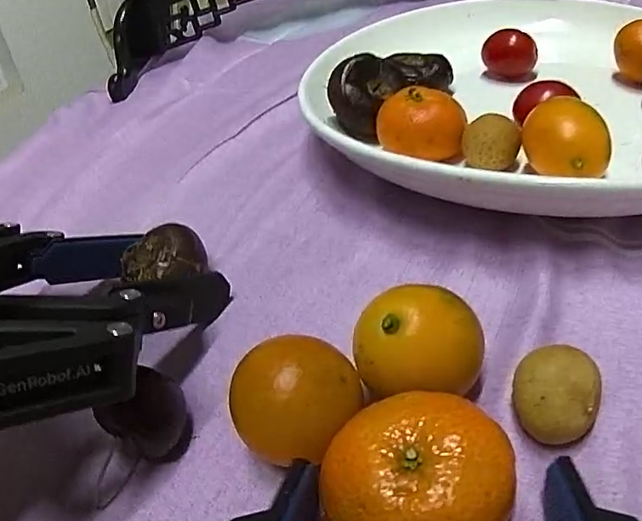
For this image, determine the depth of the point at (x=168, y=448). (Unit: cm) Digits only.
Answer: 15.3
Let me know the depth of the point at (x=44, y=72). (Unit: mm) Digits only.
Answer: 1207
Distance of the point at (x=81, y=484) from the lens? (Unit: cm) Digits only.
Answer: 15.8
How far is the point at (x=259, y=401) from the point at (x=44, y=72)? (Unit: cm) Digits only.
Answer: 142.6
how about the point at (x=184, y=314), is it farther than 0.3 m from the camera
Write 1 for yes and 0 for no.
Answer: 0
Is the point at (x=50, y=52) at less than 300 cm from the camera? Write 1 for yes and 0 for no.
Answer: 1
